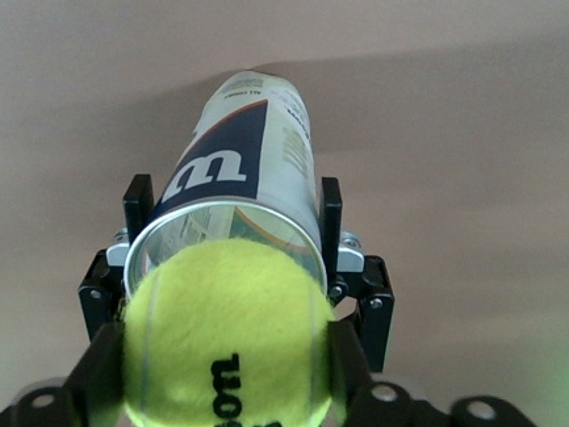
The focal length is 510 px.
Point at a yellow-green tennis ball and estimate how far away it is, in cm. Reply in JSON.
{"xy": [226, 372], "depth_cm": 12.8}
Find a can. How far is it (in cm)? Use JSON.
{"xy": [241, 181], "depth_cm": 18.8}
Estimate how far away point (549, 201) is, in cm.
39.5
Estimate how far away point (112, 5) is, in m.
0.356
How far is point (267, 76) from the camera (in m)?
0.350
